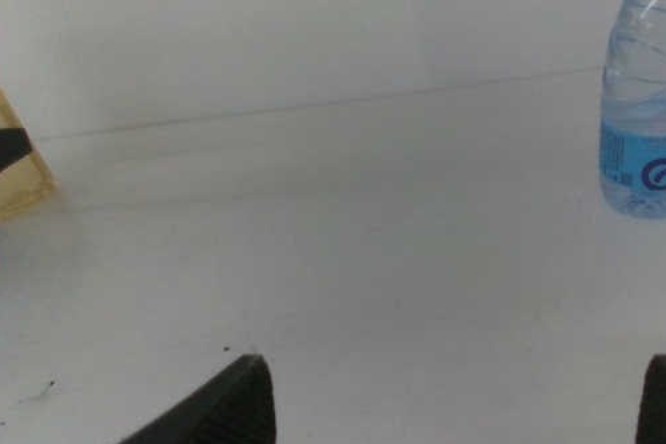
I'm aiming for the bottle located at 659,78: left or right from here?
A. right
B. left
A.
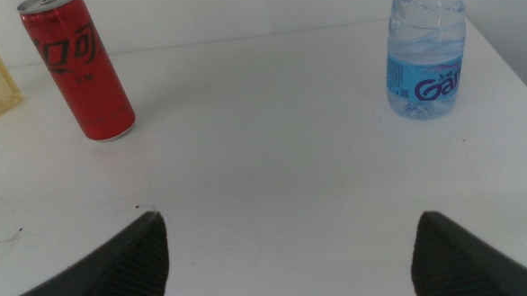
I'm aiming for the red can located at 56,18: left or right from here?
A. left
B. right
A.
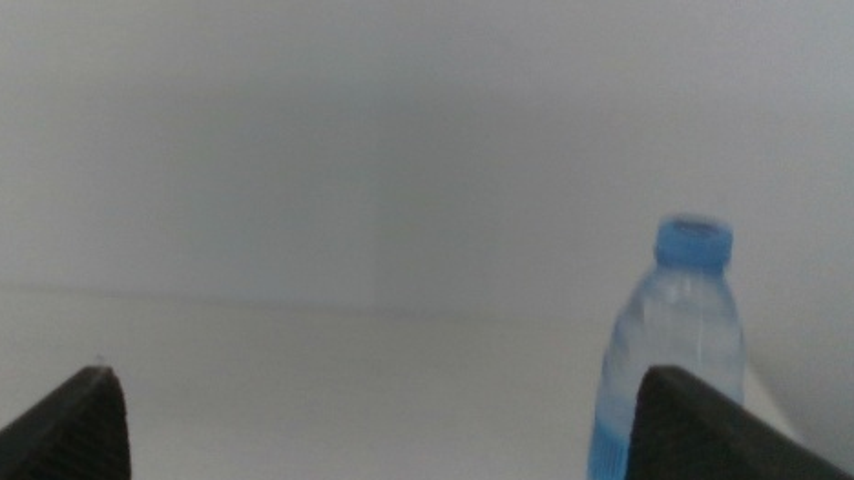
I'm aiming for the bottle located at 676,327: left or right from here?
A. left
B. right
B.
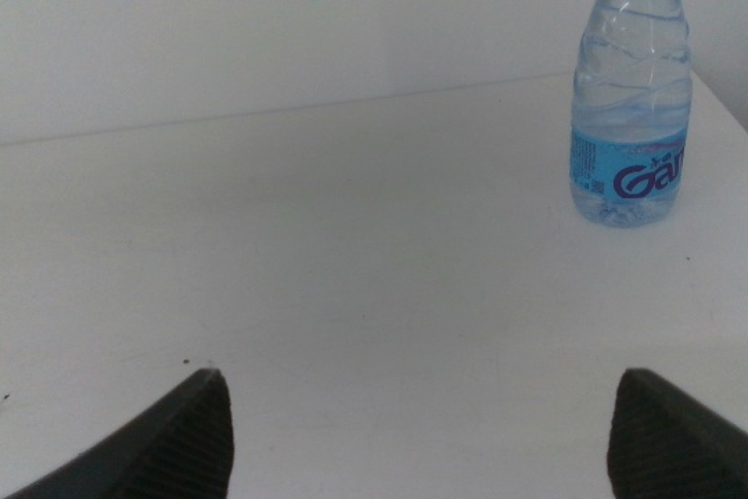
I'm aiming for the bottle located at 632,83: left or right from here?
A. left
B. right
B.
